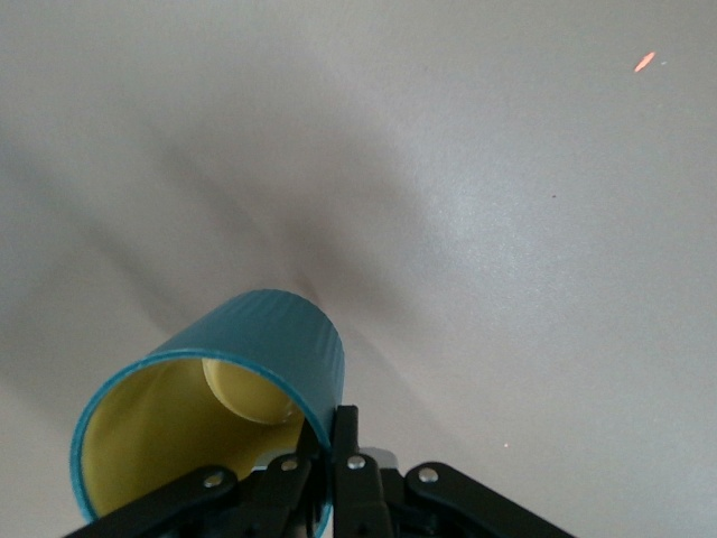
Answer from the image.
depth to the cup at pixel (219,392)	20.8 cm
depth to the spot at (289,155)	23.4 cm
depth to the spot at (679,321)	24.0 cm
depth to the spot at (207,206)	24.2 cm
